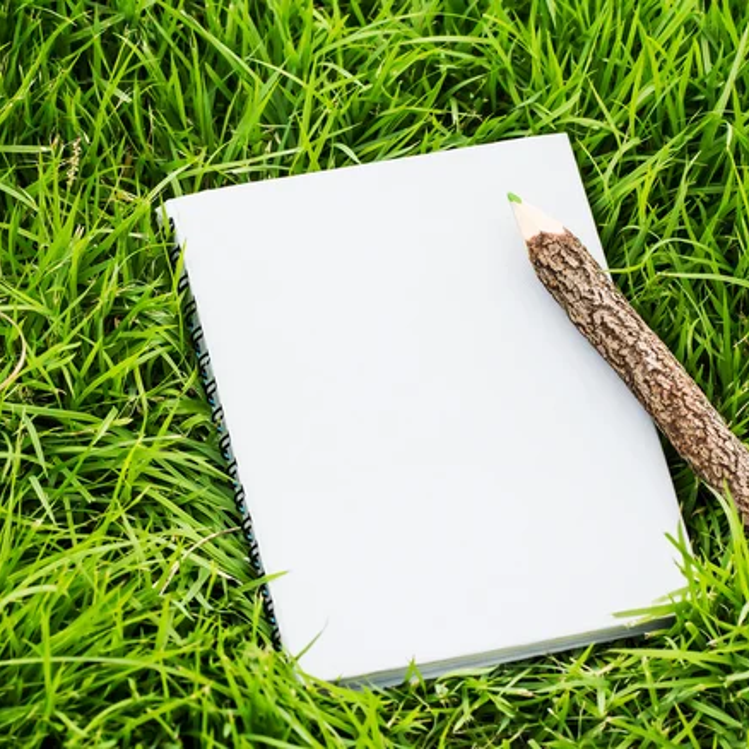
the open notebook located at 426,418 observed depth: 753 mm.
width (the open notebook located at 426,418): 142 mm.
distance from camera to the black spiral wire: 746 mm.
